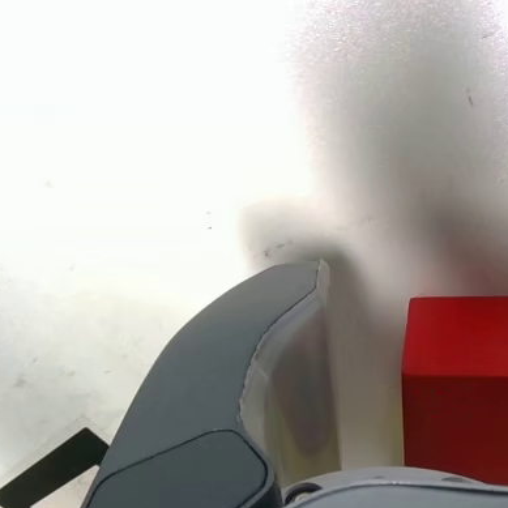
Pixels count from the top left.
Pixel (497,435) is 0.041 m above the work surface.
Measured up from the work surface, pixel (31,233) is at 0.000 m.
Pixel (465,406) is 0.040 m above the work surface.
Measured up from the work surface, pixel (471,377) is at 0.038 m.
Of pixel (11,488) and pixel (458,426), pixel (458,426) is higher.
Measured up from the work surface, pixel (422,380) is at 0.039 m.
